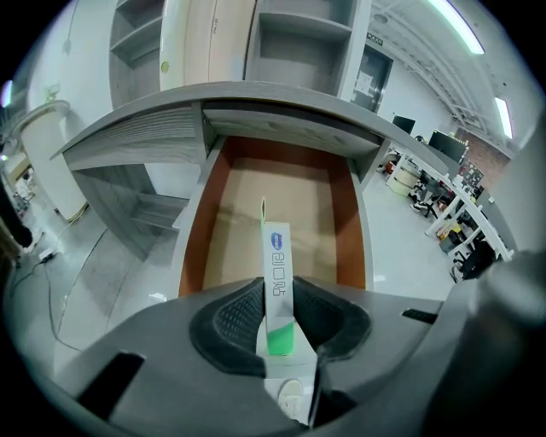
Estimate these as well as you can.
How much distance separates the camera from the open drawer seen at (192,248)? Tell me briefly. Answer: About 0.116 m from the camera.
Depth to the small box, please. Tell me briefly. Answer: 0.107 m.
Depth estimate for the surface at (257,114), please. Tell me briefly. Answer: Estimated at 0.110 m.
